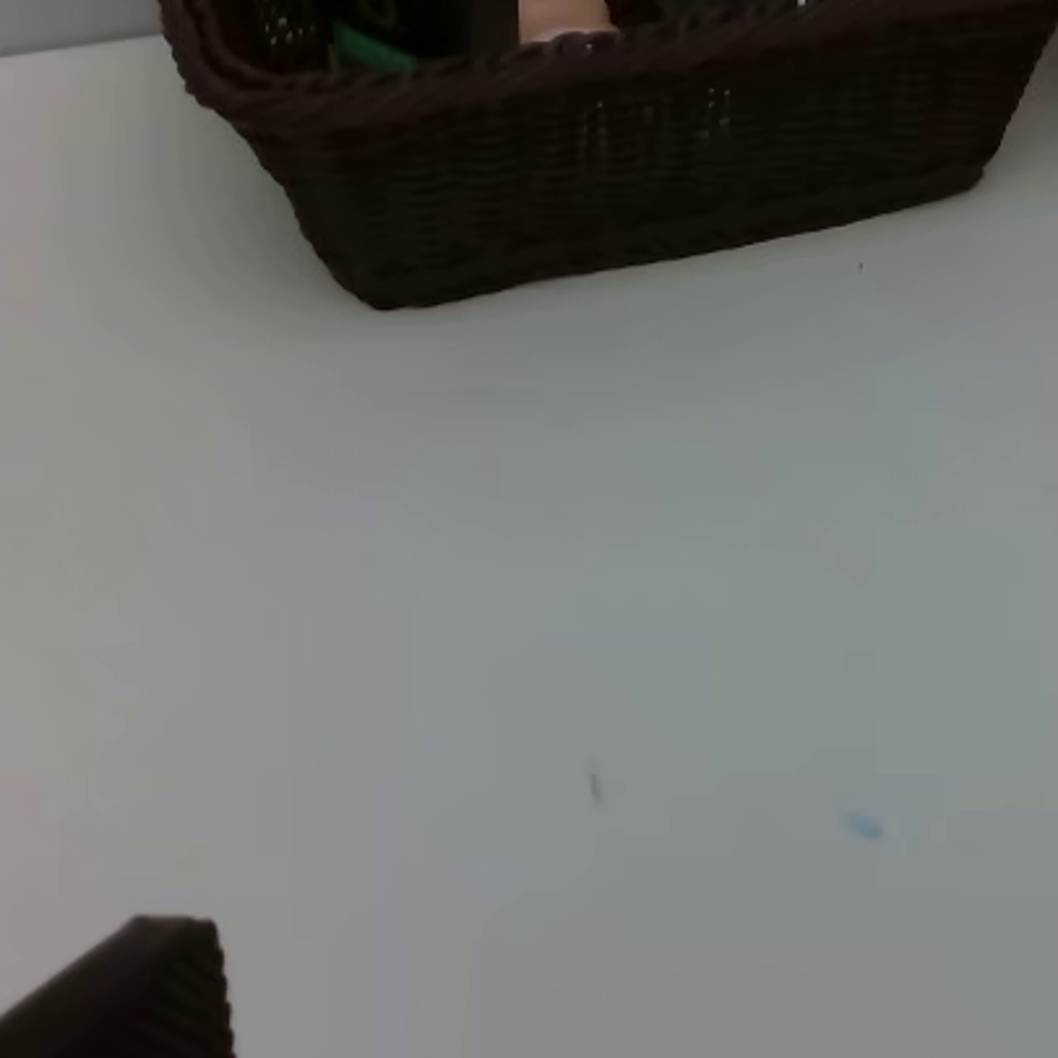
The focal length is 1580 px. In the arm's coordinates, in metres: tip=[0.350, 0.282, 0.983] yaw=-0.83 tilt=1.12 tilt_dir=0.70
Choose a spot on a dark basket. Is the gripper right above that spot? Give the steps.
Dark basket: pixel (634, 136)
Spot straight below the gripper: below the picture
Offset right in the picture ≈ -0.014 m
Offset up in the picture ≈ 0.336 m
Picture right, in the arm's axes = (cos(yaw), sin(yaw)) = (cos(-0.83), sin(-0.83)) = (0.675, -0.738)
Picture up, in the arm's axes = (-sin(yaw), cos(yaw)) = (0.738, 0.675)
Move = offset right * picture right + offset up * picture up = -0.014 * (0.675, -0.738) + 0.336 * (0.738, 0.675) = (0.239, 0.237) m
New position = tip + move = (0.350, 0.282) + (0.239, 0.237) = (0.589, 0.519) m
Distance to move = sqrt(0.239^2 + 0.237^2) = 0.337 m
Lined up (within 0.02 m)? 0.337 >= 0.02, so no
